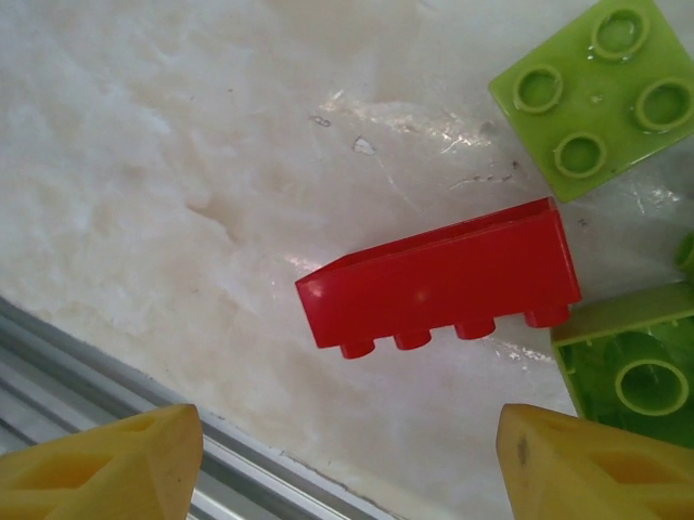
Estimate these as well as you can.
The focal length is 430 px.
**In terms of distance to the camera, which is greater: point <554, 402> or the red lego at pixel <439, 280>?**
point <554, 402>

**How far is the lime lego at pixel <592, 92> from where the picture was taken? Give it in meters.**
0.085 m

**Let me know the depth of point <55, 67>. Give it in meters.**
0.170 m

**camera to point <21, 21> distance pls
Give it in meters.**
0.172 m

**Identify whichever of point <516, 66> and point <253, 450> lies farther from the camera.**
point <253, 450>

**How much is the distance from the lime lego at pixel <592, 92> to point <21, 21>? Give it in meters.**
0.212 m

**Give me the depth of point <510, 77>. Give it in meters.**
0.091 m

